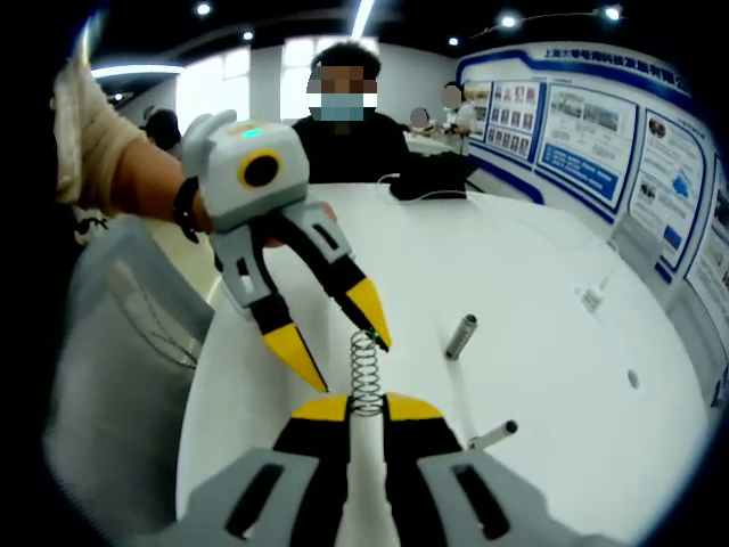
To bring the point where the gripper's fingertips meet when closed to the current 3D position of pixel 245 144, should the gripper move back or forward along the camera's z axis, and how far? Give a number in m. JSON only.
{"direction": "back", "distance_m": 0.019}

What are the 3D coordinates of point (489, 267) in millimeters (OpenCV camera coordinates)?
(199, -24, 358)

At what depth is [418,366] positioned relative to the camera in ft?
0.717

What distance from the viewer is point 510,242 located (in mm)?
437

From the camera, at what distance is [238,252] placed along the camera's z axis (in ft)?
0.475

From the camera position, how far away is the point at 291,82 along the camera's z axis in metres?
2.978

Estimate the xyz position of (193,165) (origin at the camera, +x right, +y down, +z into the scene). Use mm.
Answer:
(-111, -74, 109)

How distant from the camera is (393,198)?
0.563m

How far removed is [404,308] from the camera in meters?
0.279

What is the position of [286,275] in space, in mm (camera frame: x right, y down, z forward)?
(-110, -9, 312)

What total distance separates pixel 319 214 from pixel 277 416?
6.67 inches

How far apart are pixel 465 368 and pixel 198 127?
30.3 cm

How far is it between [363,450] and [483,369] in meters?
0.143

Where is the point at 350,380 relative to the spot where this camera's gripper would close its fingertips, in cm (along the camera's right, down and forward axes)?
(-2.0, 2.8, 7.9)

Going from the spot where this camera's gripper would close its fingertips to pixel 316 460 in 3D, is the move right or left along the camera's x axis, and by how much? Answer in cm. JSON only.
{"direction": "left", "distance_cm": 1.8}

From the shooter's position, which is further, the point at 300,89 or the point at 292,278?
the point at 300,89

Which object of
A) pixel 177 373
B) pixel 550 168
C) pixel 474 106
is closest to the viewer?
pixel 177 373

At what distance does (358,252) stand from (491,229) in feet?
1.044

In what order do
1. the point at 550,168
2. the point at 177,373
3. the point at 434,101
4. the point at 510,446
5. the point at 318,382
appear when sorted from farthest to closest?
the point at 434,101 → the point at 550,168 → the point at 177,373 → the point at 510,446 → the point at 318,382

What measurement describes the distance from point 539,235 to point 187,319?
2.369 feet

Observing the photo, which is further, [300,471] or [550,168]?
[550,168]

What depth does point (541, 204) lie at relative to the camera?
2020mm

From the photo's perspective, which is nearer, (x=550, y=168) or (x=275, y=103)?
(x=550, y=168)

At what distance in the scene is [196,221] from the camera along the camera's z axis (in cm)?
18.5

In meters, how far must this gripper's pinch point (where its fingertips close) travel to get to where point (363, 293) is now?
0.062

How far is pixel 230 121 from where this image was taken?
4.73 inches

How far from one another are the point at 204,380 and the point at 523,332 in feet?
1.207
